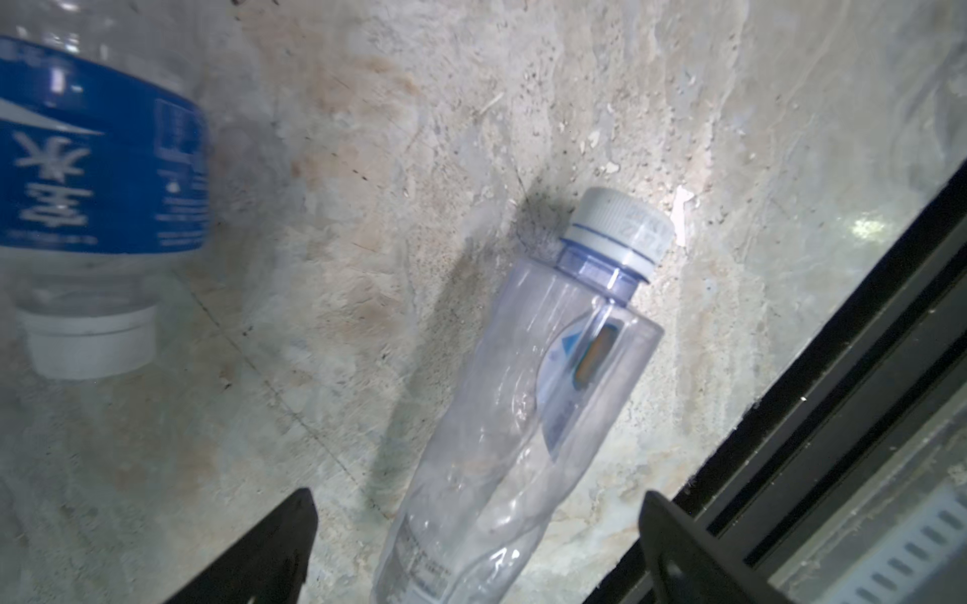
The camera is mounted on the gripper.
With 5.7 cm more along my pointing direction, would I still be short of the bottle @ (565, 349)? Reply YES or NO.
NO
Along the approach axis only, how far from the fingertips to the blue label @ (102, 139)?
39 mm
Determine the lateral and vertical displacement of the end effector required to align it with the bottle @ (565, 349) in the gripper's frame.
right 28 mm, then up 32 mm
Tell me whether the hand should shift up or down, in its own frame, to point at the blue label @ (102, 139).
up
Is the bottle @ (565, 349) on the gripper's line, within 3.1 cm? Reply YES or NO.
NO
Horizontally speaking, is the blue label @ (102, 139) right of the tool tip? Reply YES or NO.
NO
